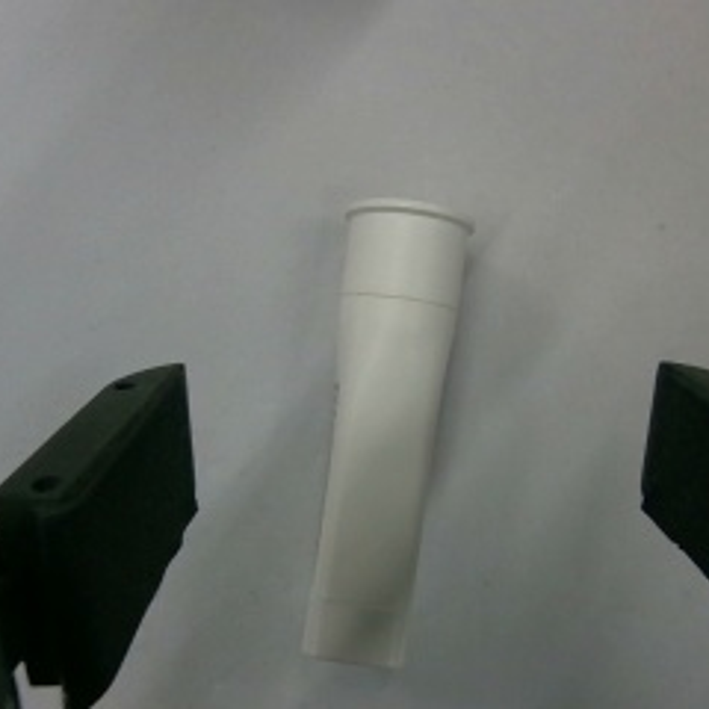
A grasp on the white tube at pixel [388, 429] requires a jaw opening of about 2.0 cm.
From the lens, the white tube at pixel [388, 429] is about 12.9 cm away.
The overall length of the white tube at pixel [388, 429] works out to 9.1 cm.
